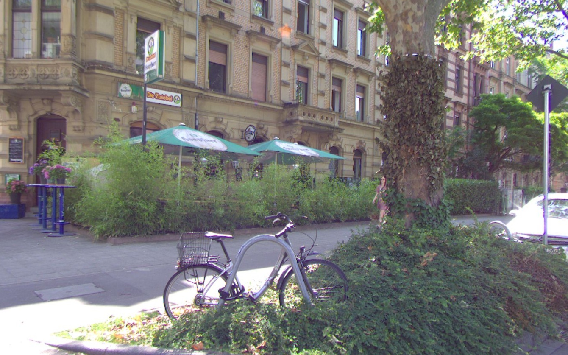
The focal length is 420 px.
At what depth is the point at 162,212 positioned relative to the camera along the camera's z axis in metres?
10.00

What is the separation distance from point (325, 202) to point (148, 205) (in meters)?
6.64

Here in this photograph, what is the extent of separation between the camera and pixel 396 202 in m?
6.15

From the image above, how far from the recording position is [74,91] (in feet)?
43.5

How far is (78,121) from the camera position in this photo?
13868 mm

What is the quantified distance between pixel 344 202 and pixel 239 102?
702 cm

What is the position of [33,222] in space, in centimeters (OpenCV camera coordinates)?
(-776, 134, 1230)

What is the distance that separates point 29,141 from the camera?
1418 cm

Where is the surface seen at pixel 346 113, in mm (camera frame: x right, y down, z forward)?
(3524, -3525, 24908)

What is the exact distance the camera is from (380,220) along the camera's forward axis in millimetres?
5702

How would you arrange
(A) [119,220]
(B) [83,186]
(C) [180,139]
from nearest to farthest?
(A) [119,220] → (B) [83,186] → (C) [180,139]

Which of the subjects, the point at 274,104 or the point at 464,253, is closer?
the point at 464,253

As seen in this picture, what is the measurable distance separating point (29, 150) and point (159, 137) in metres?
6.29

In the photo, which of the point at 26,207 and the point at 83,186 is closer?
the point at 83,186

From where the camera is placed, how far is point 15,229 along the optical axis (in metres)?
10.6

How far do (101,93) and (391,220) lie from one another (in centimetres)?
1199

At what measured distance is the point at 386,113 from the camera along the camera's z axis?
247 inches

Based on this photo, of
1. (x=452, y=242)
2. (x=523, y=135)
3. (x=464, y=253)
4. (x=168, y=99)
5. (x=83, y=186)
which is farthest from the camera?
(x=523, y=135)

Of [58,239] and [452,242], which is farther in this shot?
[58,239]

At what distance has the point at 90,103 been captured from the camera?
14154 mm

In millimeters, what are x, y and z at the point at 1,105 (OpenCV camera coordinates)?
(-9419, -2318, 13251)

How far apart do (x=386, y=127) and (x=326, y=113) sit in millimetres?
16233

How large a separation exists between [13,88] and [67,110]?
1.71 m
